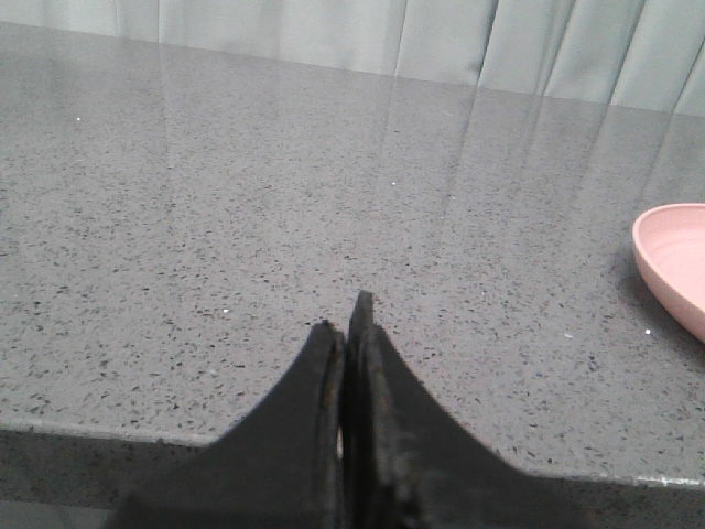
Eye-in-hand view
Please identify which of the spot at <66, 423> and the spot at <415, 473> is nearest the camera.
spot at <415, 473>

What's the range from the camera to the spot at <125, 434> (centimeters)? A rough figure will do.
18

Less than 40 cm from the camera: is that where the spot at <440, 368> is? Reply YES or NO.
YES

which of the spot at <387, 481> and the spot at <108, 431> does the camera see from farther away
spot at <108, 431>

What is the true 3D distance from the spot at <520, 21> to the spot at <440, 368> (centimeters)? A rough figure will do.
64

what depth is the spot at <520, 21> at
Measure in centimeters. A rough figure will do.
73

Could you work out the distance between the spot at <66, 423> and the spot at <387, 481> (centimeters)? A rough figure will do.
15

